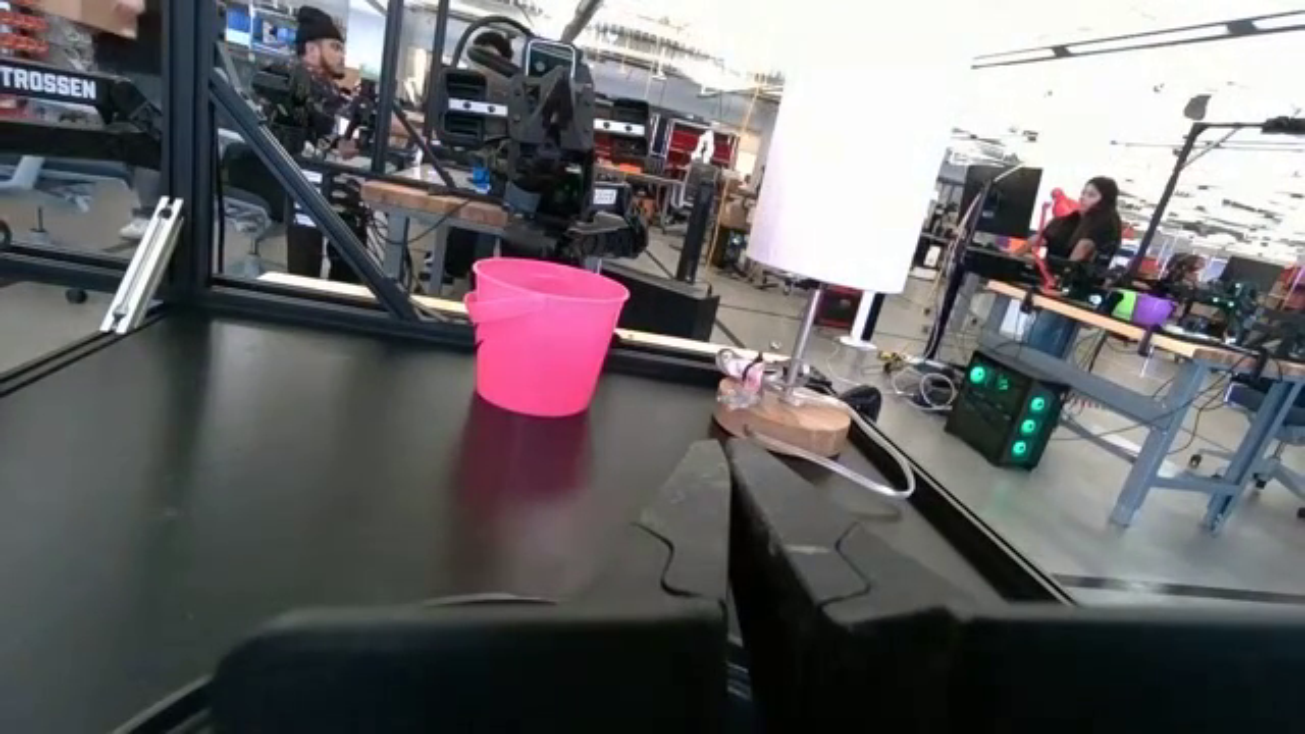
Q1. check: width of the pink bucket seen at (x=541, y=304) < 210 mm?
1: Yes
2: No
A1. 1

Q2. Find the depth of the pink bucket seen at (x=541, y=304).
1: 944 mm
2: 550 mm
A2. 2

